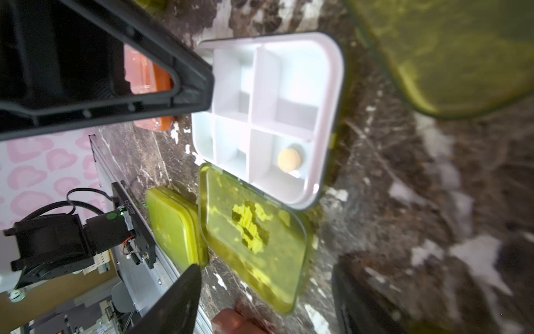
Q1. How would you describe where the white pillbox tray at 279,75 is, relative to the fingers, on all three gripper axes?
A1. Right by 6 millimetres, up by 85 millimetres, forward by 31 millimetres.

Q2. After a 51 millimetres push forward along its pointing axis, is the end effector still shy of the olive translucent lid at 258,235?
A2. No.

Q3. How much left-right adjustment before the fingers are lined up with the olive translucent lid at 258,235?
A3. Left by 5 millimetres.

